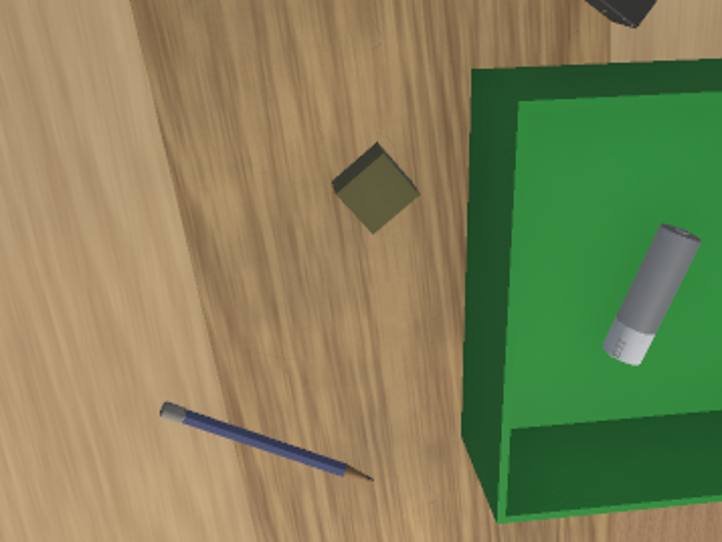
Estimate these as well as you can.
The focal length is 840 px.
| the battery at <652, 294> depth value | 41.2 cm. |
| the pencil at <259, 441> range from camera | 43.5 cm. |
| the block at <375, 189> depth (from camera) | 37.7 cm. |
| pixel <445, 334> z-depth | 43.3 cm. |
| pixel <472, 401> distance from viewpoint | 42.5 cm. |
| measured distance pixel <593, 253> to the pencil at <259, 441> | 19.5 cm. |
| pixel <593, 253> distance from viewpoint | 42.2 cm. |
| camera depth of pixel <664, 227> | 40.9 cm. |
